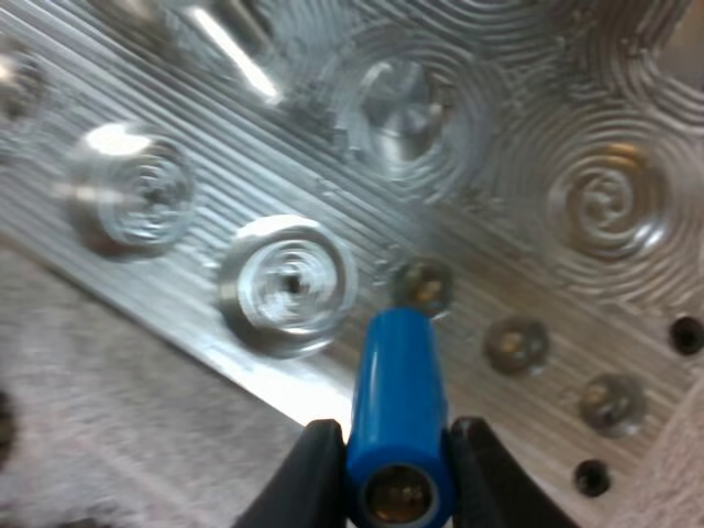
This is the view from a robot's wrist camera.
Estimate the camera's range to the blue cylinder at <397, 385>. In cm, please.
11.9
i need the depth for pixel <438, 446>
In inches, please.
4.2
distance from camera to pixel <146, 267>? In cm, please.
18.8
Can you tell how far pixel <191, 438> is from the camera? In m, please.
0.244
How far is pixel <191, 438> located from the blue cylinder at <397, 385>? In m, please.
0.148
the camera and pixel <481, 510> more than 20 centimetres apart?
No.
